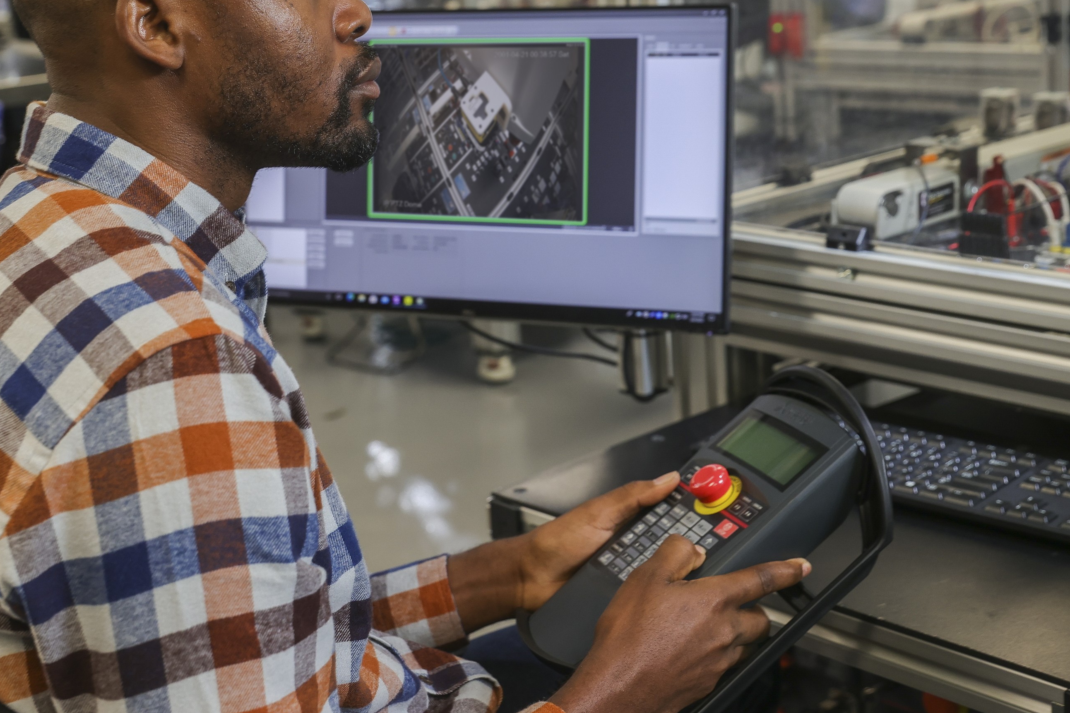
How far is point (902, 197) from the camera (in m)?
1.443
